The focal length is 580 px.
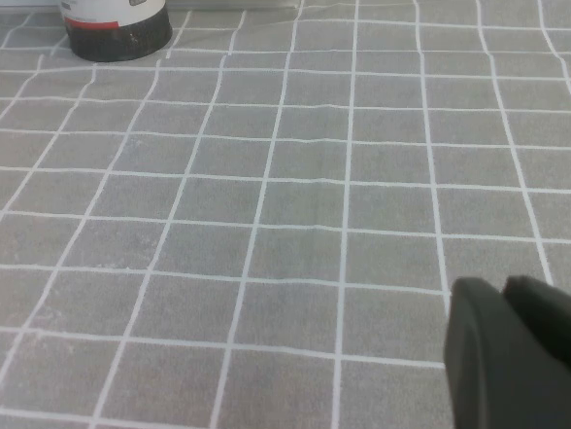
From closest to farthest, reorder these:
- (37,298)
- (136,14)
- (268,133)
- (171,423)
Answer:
(171,423)
(37,298)
(268,133)
(136,14)

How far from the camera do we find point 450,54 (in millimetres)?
447

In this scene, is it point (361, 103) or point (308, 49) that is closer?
point (361, 103)

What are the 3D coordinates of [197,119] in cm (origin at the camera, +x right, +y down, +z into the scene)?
(-6.0, -6.5, 39.9)

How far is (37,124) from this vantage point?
0.401 m

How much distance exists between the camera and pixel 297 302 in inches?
11.03

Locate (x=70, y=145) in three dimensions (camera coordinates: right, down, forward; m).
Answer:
(-0.141, -0.045, 0.382)

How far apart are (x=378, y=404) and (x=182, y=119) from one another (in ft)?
0.784

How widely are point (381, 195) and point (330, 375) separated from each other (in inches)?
4.74

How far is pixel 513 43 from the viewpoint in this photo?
1.499 ft

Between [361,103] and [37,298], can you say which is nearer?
[37,298]

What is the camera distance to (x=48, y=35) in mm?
499

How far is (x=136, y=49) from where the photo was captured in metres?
0.460

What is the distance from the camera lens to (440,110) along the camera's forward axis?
0.394 meters

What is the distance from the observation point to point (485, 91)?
0.409 m

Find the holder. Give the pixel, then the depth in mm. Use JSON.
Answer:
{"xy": [111, 16], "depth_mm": 439}

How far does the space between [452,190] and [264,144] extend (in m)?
0.119
